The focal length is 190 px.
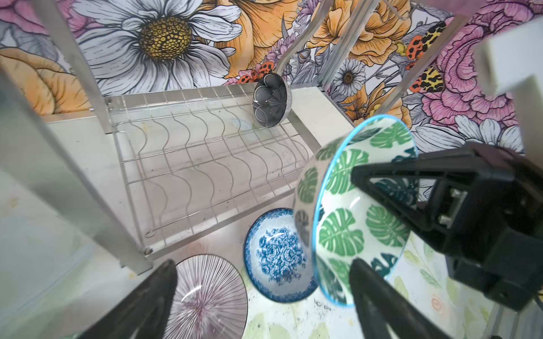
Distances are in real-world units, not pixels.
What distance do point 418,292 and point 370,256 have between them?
0.355m

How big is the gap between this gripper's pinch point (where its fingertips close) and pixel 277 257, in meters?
0.240

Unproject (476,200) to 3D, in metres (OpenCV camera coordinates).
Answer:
(0.131, 0.021, 0.118)

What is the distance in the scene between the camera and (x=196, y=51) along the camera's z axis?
0.441m

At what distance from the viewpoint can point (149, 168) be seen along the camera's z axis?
322mm

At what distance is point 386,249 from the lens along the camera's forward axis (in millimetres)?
156

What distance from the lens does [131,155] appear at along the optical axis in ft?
1.072

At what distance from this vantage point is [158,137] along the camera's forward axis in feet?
1.168

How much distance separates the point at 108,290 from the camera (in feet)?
0.834

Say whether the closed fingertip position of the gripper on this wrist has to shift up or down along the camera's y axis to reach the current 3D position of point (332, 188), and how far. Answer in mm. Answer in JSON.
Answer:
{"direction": "up", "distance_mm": 31}

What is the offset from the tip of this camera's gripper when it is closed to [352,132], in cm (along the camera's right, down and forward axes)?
(5.1, -6.8, 1.5)

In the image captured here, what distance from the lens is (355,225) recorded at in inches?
6.58

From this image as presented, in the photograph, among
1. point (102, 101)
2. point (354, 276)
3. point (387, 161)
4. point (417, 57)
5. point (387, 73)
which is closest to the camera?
point (354, 276)

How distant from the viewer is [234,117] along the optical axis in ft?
1.449

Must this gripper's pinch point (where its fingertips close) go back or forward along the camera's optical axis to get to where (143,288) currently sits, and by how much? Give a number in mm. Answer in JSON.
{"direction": "back", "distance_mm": 22}

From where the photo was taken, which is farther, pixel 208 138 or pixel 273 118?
pixel 273 118

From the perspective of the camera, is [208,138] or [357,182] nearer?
[357,182]

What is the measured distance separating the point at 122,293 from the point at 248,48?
21.02 inches

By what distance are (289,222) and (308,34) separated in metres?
0.347

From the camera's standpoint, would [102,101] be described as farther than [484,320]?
No

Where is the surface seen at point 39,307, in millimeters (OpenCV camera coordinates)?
(-272, 163, 229)

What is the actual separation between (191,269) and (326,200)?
8.09 inches

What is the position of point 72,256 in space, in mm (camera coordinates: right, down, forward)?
(-266, 121, 263)

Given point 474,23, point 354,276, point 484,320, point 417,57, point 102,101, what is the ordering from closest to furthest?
point 354,276
point 102,101
point 484,320
point 474,23
point 417,57

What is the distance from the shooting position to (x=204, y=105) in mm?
435

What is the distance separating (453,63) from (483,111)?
13.0cm

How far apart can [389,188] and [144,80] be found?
0.502m
